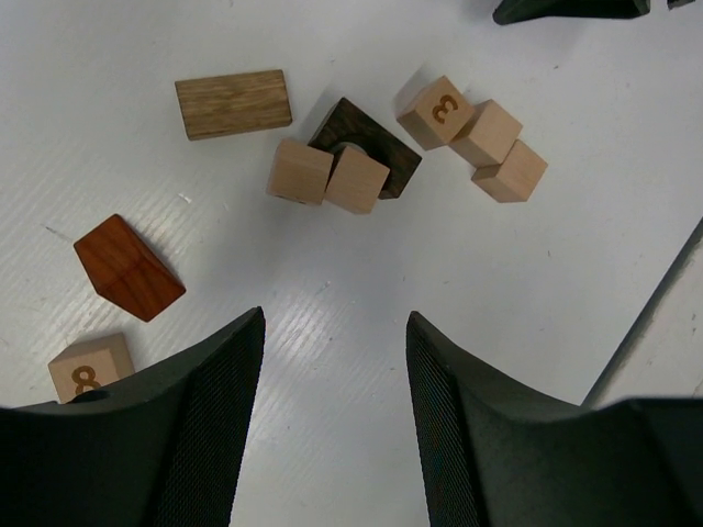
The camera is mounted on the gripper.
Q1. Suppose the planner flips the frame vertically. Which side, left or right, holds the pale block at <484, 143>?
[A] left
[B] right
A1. [B]

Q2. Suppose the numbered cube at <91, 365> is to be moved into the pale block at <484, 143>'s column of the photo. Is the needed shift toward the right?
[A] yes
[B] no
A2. [A]

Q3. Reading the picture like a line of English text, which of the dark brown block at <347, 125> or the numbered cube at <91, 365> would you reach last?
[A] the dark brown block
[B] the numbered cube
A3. [A]

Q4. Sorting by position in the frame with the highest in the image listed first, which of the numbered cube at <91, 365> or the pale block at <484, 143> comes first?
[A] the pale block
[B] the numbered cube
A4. [A]

